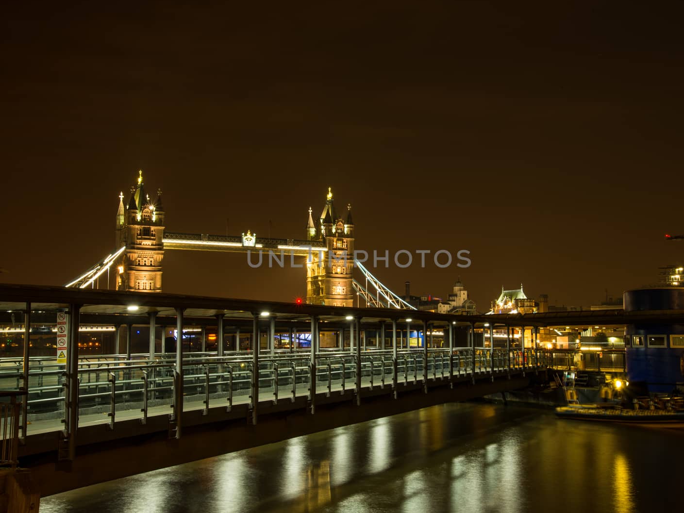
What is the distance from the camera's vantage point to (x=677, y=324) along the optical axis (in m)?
40.1

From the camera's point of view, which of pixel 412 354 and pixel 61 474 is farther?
pixel 412 354

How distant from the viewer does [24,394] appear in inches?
445

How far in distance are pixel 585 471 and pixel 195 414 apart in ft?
54.1

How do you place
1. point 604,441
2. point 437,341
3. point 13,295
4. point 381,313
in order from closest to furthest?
point 13,295
point 381,313
point 604,441
point 437,341

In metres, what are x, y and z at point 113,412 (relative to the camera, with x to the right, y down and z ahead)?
(-4.30, 2.94, 13.32)

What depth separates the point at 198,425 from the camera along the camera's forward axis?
15.7 m

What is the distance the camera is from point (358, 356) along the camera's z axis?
21744 mm

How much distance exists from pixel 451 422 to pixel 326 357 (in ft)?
64.6

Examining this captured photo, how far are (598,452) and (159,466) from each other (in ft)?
68.9

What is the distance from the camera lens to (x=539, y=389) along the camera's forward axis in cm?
4222

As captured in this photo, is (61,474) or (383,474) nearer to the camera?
(61,474)

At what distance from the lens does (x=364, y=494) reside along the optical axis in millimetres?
21679

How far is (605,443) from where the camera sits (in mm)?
31188

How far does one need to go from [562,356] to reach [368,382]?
30092mm

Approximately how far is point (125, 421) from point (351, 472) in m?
12.7

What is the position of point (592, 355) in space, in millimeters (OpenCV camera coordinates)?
(17744, 7041, 49218)

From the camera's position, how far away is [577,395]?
42.1 meters

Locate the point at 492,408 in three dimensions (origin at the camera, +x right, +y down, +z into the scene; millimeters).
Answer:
(9697, 9824, 44988)

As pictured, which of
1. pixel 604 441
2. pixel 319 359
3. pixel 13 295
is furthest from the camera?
pixel 604 441

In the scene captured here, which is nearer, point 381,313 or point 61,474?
point 61,474

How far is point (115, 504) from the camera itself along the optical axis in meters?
19.7

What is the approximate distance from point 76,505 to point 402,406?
10512 mm
